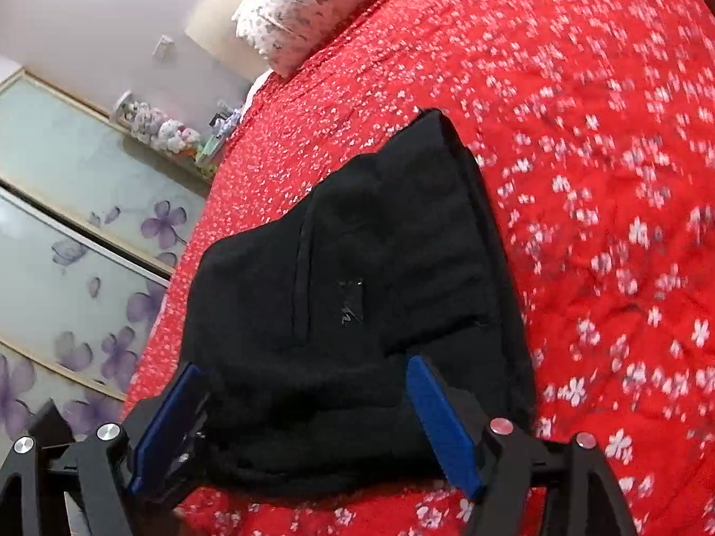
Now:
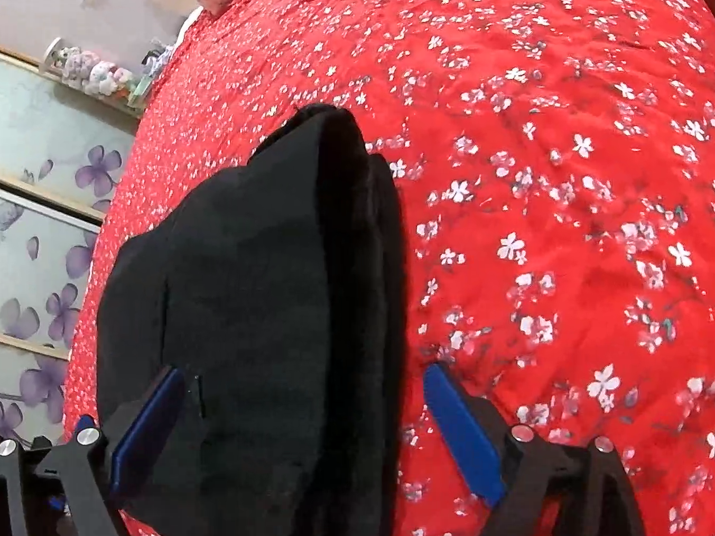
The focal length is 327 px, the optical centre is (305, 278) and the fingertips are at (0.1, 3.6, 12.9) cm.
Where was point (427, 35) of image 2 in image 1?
[484, 76]
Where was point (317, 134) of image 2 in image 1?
[438, 125]
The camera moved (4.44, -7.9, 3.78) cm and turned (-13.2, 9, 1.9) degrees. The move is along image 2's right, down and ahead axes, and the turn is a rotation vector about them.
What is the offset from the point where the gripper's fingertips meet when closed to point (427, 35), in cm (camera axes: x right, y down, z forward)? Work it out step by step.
Match in image 1: (484, 76)
Lens distortion: too large to triangulate
Estimated depth: about 16.1 cm
Right of the camera: about 8.1 cm
Down from the camera: about -16.1 cm
From the fingertips = (right, down, depth) - fingertips = (8.1, -16.1, 16.1) - (0.1, 3.6, 12.9) = (8.0, -19.7, 3.2) cm
If I closed now, would that point be between the fingertips? no
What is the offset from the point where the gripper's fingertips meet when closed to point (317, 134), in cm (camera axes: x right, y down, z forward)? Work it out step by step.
Match in image 1: (438, 125)
Lens distortion: too large to triangulate
Estimated depth: about 13.0 cm
Right of the camera: about 0.5 cm
Down from the camera: about -6.2 cm
From the fingertips = (right, down, depth) - fingertips = (0.5, -6.2, 13.0) - (0.1, 3.6, 12.9) = (0.4, -9.8, 0.1) cm
If I closed now, would that point be between the fingertips? no
